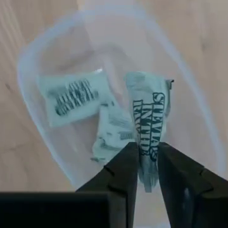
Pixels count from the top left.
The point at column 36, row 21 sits 6.5 inches from the camera.
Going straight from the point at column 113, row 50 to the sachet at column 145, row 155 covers 4.2 inches.
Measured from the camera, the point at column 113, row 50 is 6.9 inches away.
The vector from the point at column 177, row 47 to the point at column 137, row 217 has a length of 6.1 inches.
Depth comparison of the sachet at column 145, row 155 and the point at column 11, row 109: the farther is the point at column 11, row 109.
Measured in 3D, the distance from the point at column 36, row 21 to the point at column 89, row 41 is 1.7 inches.
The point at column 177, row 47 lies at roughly 7.2 inches from the camera.
